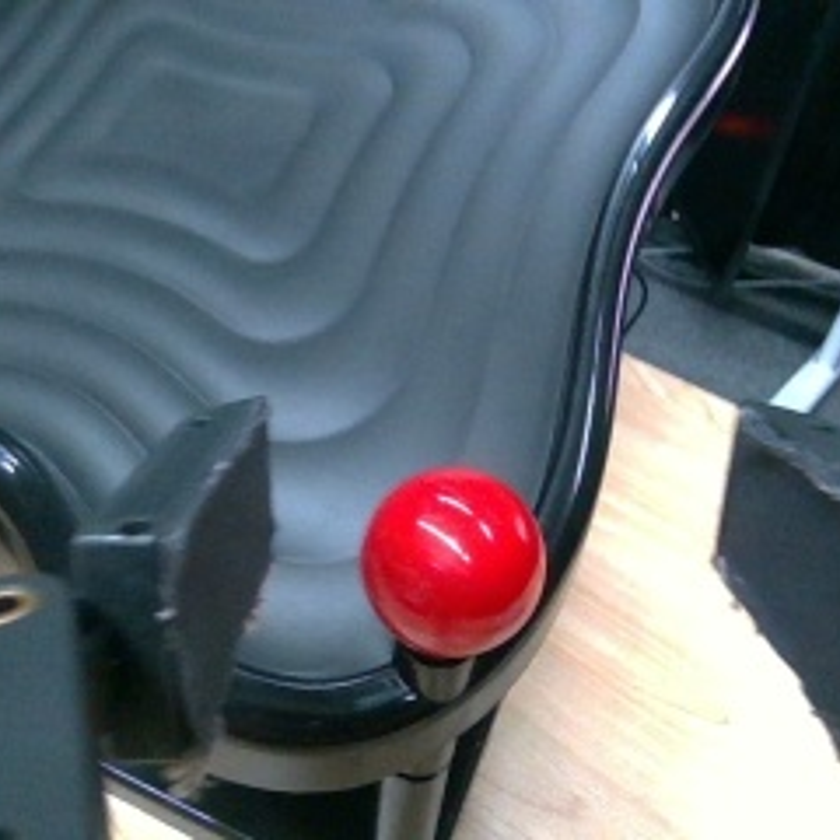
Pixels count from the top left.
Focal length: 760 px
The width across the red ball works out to 1.1 inches.
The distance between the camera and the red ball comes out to 4.5 inches.
